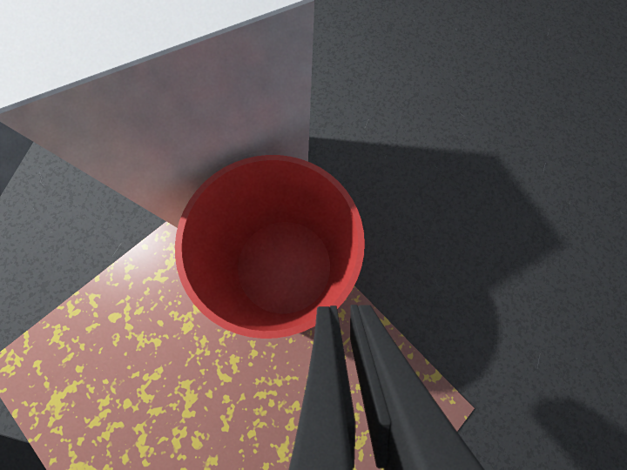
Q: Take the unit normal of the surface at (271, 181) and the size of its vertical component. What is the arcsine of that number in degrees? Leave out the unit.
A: 1
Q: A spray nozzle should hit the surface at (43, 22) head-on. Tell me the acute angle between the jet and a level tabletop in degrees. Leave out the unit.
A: 90
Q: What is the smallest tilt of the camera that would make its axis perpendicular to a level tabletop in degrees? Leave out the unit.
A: 15
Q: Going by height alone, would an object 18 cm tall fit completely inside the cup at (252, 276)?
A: No.
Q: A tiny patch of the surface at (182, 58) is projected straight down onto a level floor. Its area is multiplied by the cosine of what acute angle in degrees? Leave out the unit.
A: 90
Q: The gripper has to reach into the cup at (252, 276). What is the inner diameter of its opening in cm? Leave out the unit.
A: 9
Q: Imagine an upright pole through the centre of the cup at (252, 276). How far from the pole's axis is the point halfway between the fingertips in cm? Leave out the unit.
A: 5
